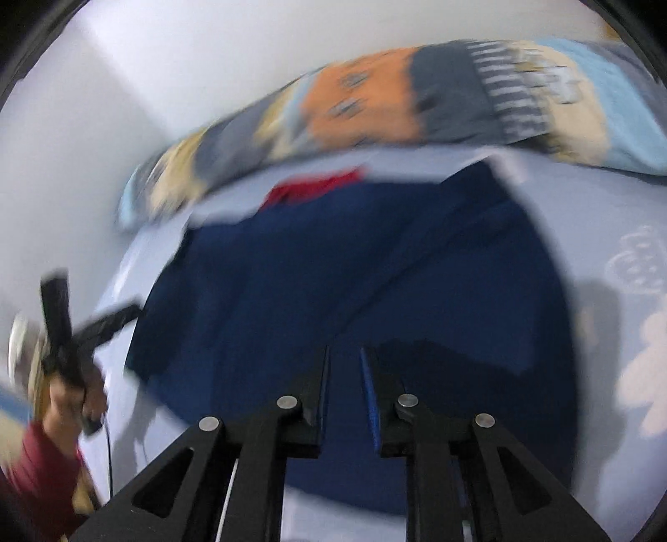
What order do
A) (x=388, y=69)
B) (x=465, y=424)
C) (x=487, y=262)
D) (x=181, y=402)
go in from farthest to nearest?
(x=388, y=69)
(x=181, y=402)
(x=487, y=262)
(x=465, y=424)

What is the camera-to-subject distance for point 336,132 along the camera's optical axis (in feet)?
1.120

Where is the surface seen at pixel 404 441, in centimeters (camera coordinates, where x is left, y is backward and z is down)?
(-1.9, -6.3, 4.5)

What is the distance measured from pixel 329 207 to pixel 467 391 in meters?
0.239

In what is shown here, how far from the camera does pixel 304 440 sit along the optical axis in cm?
6.5

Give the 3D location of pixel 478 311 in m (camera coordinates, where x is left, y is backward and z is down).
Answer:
(-0.100, -0.164, 0.019)

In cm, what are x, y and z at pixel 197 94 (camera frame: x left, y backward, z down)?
(58.3, -73.2, -78.5)

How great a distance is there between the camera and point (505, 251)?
7.08 inches

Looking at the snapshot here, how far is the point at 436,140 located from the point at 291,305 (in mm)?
292

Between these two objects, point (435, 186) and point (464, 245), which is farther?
point (435, 186)

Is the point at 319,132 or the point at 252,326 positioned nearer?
the point at 252,326

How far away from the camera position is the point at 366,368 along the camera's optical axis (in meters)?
0.099

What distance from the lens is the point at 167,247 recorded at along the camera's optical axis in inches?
19.88

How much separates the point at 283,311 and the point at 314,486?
154 millimetres

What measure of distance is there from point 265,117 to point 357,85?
0.170 meters

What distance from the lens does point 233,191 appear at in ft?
1.591

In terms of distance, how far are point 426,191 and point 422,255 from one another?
81 millimetres

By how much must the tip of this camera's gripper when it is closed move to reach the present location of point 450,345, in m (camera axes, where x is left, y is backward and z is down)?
(-0.076, -0.034, 0.005)

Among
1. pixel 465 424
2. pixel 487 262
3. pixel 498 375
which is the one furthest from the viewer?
pixel 487 262

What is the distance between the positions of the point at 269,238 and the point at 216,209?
0.826 feet

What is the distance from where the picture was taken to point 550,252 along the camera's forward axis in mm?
168

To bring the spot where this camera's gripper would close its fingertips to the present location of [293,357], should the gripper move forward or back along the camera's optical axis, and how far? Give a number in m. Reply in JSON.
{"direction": "forward", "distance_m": 0.078}

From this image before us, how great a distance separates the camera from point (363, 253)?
229 mm

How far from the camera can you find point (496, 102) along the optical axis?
0.676 ft

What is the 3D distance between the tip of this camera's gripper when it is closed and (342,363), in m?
0.063

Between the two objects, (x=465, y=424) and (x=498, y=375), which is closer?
(x=465, y=424)

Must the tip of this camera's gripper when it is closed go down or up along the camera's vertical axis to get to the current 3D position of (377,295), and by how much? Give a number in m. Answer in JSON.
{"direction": "up", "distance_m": 0.028}
